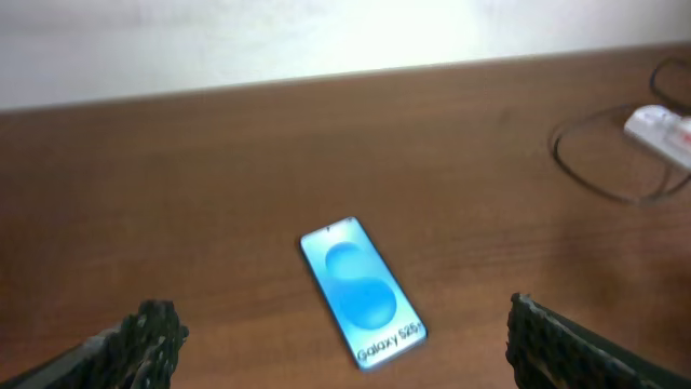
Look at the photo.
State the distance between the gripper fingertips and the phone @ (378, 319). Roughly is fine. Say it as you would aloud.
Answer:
Twenty-six centimetres.
